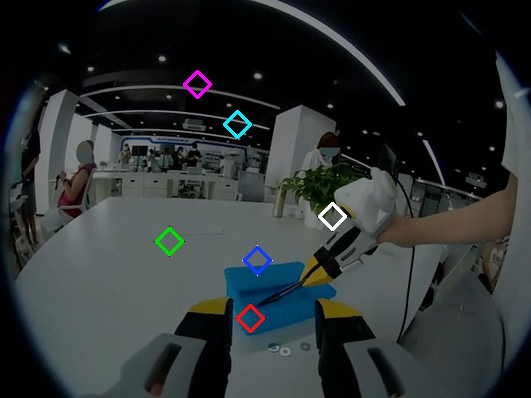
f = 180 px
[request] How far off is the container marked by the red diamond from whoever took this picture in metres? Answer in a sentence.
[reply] It's roughly 0.195 m from the lens.
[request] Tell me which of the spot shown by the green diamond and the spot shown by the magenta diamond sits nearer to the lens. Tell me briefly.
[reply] the spot shown by the green diamond
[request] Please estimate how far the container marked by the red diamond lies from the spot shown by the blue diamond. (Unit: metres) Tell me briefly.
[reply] Looks like 0.258 m.
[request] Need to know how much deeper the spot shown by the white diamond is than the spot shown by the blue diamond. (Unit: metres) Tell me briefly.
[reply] Approximately 0.381 m.
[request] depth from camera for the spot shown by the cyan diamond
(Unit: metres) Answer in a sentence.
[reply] The depth is 4.593 m.
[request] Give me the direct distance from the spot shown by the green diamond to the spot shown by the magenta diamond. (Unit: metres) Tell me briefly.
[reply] Somewhere around 3.592 m.
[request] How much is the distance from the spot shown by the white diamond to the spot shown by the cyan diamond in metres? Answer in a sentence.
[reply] They're about 4.855 m apart.
